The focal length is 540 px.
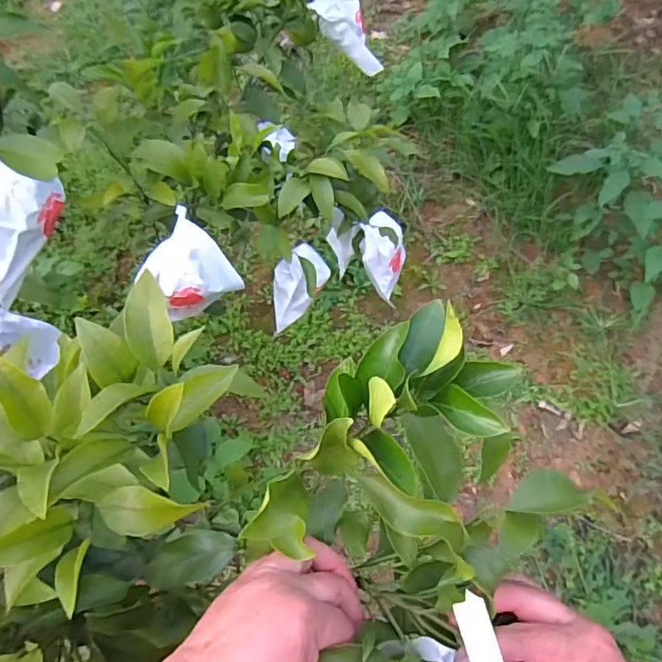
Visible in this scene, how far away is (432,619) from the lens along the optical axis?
12.87 inches

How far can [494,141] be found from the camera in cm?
165.9

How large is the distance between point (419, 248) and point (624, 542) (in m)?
1.001

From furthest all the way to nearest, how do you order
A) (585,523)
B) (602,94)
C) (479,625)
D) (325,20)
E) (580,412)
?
(602,94) → (580,412) → (585,523) → (325,20) → (479,625)

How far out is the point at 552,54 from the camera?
1360 mm

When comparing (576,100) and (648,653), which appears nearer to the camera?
(648,653)

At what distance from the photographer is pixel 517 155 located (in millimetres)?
1596

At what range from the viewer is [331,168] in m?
0.754

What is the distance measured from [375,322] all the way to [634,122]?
81.4cm

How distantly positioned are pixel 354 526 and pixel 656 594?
44.00 inches

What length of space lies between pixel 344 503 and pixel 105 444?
16.0 cm

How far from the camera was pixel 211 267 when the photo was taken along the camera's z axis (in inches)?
27.07

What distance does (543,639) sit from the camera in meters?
0.298

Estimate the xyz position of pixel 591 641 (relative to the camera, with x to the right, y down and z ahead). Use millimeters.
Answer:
(147, 175, 294)

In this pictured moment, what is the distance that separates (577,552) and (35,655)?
1.189 metres

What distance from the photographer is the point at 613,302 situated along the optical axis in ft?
5.043

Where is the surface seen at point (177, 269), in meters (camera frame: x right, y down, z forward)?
(-0.190, -0.076, 0.672)

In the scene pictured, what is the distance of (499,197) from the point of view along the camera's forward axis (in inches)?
67.57

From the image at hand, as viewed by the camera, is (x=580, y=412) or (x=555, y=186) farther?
(x=555, y=186)

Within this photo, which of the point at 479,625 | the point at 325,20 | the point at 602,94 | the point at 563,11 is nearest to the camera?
the point at 479,625

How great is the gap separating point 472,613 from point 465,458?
1.108 metres

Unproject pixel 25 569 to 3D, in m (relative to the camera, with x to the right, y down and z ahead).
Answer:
(-0.182, 0.143, 0.324)

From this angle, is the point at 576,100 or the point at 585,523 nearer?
the point at 585,523
